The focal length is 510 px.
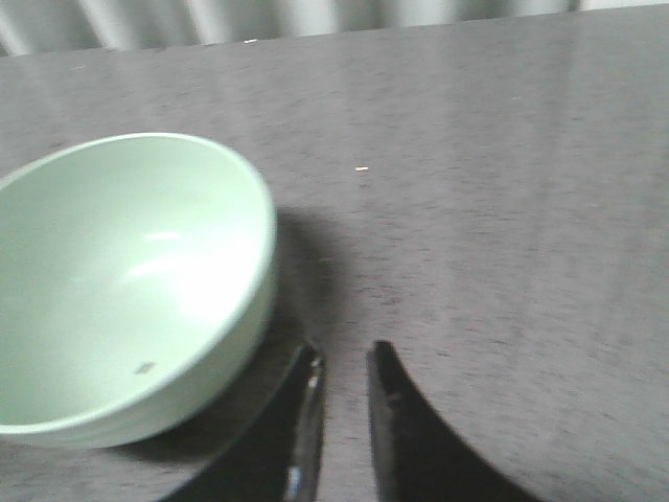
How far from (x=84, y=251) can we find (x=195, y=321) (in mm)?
92

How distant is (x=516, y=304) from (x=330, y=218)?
0.492ft

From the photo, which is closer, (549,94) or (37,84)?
(549,94)

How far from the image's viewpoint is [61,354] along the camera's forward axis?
1.051 ft

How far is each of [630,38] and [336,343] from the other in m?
0.436

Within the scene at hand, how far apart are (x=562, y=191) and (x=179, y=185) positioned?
27.4cm

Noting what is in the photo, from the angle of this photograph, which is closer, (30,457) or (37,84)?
(30,457)

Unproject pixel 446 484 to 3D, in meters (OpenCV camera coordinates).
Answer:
(0.015, 0.034, 0.072)

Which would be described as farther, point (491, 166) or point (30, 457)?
point (491, 166)

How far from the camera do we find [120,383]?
30.7cm

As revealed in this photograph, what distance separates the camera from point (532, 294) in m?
0.325

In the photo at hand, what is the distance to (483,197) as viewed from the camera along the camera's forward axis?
38.8cm

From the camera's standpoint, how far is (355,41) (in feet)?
1.900

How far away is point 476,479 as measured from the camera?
0.224ft

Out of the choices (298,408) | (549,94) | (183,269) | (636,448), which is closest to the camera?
(298,408)

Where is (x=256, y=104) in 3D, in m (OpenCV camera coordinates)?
(-0.083, -0.137, 0.516)

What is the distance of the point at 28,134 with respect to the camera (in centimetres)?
52.9

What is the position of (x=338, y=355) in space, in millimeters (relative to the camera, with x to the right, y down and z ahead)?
(0, 70, 314)

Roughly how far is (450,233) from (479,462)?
0.308 m

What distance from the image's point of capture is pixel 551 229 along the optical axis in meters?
0.358

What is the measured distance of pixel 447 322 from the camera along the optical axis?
31.9cm

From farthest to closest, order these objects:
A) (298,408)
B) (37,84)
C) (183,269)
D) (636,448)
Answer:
(37,84)
(183,269)
(636,448)
(298,408)

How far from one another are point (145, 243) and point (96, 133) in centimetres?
22.3
